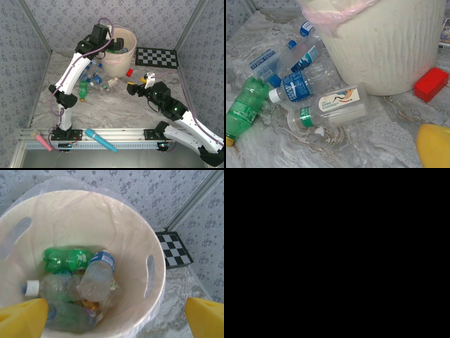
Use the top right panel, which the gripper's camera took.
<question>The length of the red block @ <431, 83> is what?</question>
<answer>6.9 cm</answer>
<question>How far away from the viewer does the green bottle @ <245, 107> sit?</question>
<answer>47.5 cm</answer>
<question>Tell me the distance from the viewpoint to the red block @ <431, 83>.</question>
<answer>38.7 cm</answer>
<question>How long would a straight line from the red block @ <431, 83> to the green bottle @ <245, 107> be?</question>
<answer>37.9 cm</answer>
